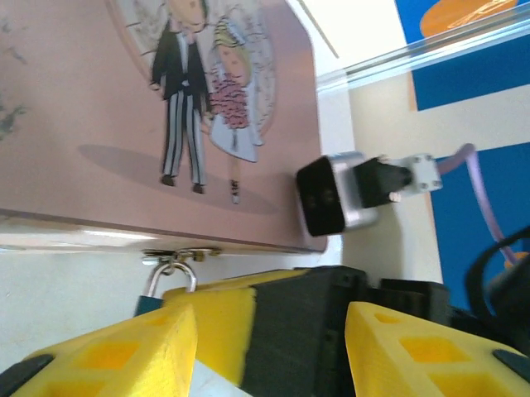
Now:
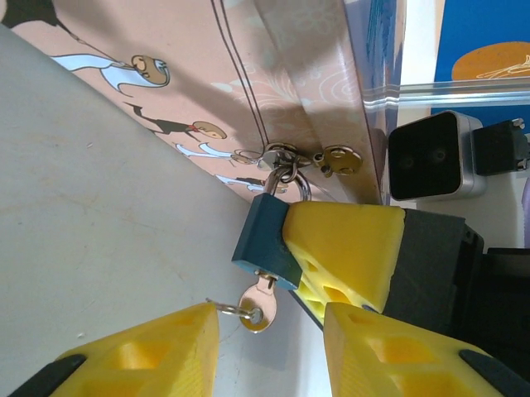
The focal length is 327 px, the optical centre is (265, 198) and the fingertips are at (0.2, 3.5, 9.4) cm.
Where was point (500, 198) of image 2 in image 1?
[390, 224]
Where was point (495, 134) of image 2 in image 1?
[367, 171]
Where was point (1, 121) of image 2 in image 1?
out of view
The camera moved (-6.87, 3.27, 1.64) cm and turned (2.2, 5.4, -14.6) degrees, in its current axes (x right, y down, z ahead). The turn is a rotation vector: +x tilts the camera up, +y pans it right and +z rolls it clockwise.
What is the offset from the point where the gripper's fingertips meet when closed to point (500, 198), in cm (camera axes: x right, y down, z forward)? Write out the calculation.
Match in image 1: (390, 224)
Lens distortion: small
Corrected for the turn = (390, 224) rotated by (-2.2, -5.4, 14.6) degrees = (345, 262)
Parallax in x = 345 - 500 = -155 px
Pixels from centre = 345 - 265 = 80 px
Depth = (focal length * move right - pixels from centre * move ahead) / parallax = (327 * (-6.87) - 80 * 1.64) / (-155) = (-2246.49 - 131.2) / (-155) = -2377.69 / (-155) = 15.3 cm
Right of the camera = (x - centre x) * depth / focal length = (500 - 265) * 15.3 / 327 = 11.0 cm
Down from the camera = (y - centre y) * depth / focal length = (198 - 198) * 15.3 / 327 = 0.0 cm
From the fingertips = (right, down, depth) - fingertips = (11.0, 0.0, 15.3) - (0.2, 3.5, 9.4) = (10.8, -3.5, 5.9) cm
Between the fingers? no
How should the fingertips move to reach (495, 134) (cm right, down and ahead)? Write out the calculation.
Match in image 1: (367, 171)
Lens distortion: small
Corrected for the turn = (367, 171) rotated by (-2.2, -5.4, 14.6) degrees = (336, 206)
Parallax in x = 336 - 495 = -159 px
Pixels from centre = 336 - 265 = 71 px
Depth = (focal length * move right - pixels from centre * move ahead) / parallax = (327 * (-6.87) - 71 * 1.64) / (-159) = (-2246.49 - 116.44) / (-159) = -2362.93 / (-159) = 14.9 cm
Right of the camera = (x - centre x) * depth / focal length = (495 - 265) * 14.9 / 327 = 10.5 cm
Down from the camera = (y - centre y) * depth / focal length = (134 - 198) * 14.9 / 327 = -2.9 cm
From the fingertips = (right, down, depth) - fingertips = (10.5, -2.9, 14.9) - (0.2, 3.5, 9.4) = (10.3, -6.4, 5.5) cm
Between the fingers? no
